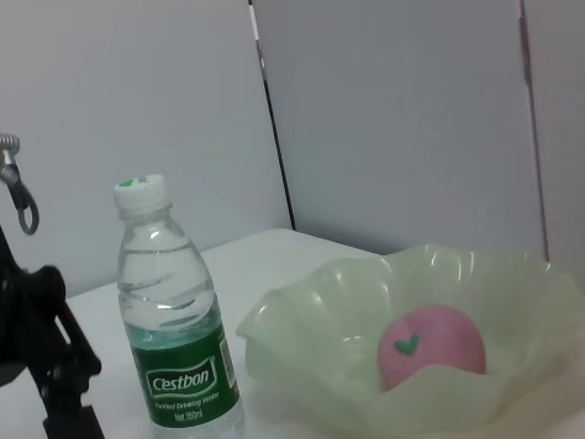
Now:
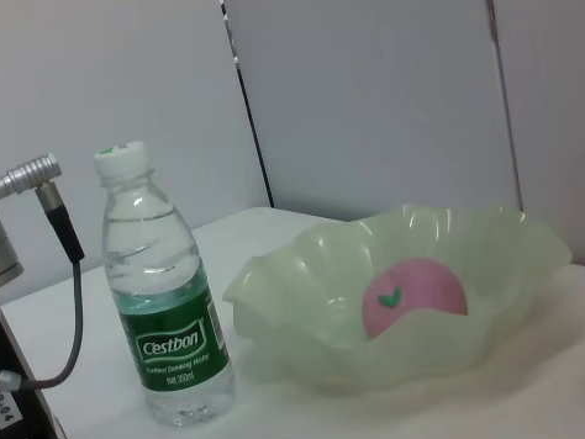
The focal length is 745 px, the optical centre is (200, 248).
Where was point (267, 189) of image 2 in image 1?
[288, 208]
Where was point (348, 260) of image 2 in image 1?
[366, 298]
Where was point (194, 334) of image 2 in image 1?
[205, 372]
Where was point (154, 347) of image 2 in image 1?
[164, 383]
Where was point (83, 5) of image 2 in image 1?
[113, 20]
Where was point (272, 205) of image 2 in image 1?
[293, 226]
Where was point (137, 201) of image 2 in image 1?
[154, 234]
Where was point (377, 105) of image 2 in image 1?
[404, 137]
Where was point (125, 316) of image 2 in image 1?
[136, 349]
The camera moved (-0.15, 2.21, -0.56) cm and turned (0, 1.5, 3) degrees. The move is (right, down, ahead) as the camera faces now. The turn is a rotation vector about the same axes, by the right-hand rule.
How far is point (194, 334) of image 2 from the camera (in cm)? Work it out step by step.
In image 1: (205, 372)
Lens distortion: small
With the camera's turn undone = (205, 372) rotated by (0, -1.5, -3) degrees = (192, 372)
Parallax in y = 372 - 334 = 38 px
Pixels from centre = 372 - 248 = 124 px
Depth = (focal length * move down - pixels from centre * move ahead) / parallax = (745 * 2.21 - 124 * (-0.56)) / 38 = (1646.45 - (-69.44)) / 38 = 1715.89 / 38 = 45.2 cm
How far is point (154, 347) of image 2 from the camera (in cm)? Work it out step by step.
In image 1: (164, 383)
Lens distortion: small
With the camera's turn undone = (164, 383) rotated by (0, -1.5, -3) degrees = (152, 385)
Parallax in y = 385 - 347 = 38 px
Pixels from centre = 385 - 248 = 137 px
Depth = (focal length * move down - pixels from centre * move ahead) / parallax = (745 * 2.21 - 137 * (-0.56)) / 38 = (1646.45 - (-76.72)) / 38 = 1723.17 / 38 = 45.3 cm
